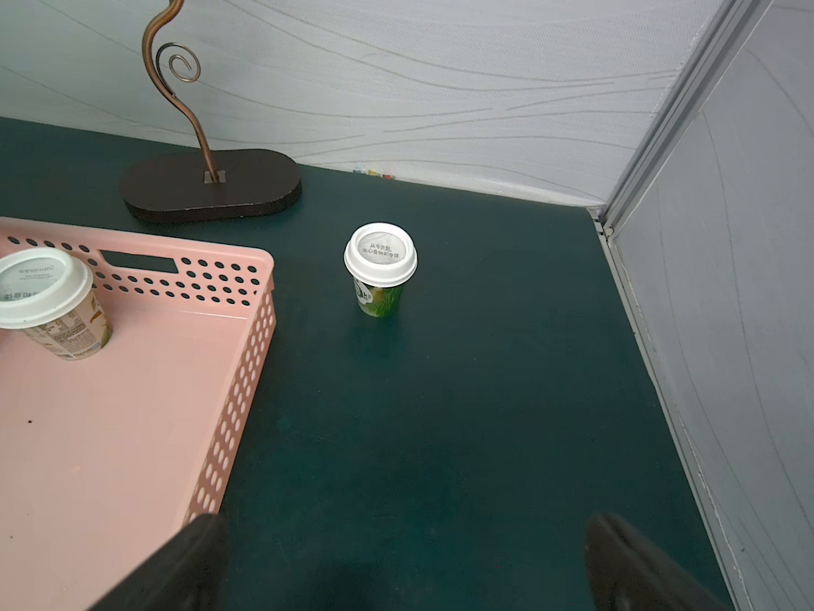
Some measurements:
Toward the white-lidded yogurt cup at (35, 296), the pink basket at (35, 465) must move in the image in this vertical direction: up.
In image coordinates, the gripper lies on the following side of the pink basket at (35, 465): right.
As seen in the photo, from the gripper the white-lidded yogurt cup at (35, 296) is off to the left.
